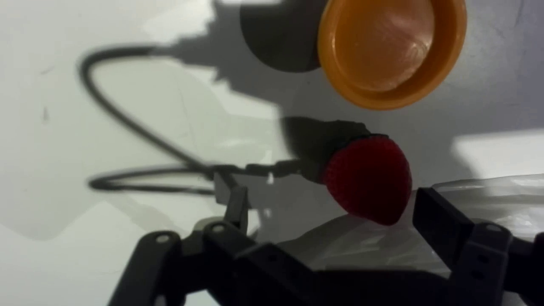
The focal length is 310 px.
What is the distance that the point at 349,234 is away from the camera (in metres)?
0.208

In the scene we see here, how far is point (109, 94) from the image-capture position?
172 millimetres

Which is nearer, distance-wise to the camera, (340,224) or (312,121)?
(312,121)

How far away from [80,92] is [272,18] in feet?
0.366

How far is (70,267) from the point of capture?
23.2 centimetres

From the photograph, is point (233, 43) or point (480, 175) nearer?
point (233, 43)

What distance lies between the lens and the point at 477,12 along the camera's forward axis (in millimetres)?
154

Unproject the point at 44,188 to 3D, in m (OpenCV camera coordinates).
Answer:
(-0.147, 0.022, 0.200)

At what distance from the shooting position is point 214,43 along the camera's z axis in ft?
0.524

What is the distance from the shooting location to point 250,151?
0.188 meters

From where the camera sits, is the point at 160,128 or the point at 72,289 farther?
the point at 72,289

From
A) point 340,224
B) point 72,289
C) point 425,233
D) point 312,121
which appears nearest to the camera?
point 425,233

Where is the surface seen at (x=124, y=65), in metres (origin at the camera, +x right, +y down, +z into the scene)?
(-0.078, -0.047, 0.165)

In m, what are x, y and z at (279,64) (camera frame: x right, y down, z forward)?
(0.004, -0.048, 0.165)

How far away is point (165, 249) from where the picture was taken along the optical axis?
101 mm

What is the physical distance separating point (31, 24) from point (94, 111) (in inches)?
1.93

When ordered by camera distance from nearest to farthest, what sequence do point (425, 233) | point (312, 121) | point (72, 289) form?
point (425, 233), point (312, 121), point (72, 289)

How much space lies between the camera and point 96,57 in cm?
16.2

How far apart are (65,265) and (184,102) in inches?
6.43

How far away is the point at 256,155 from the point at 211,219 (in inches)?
2.31

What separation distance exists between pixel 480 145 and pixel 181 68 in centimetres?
17.8

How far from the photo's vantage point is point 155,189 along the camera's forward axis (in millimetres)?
201

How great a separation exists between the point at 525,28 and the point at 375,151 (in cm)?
9.7
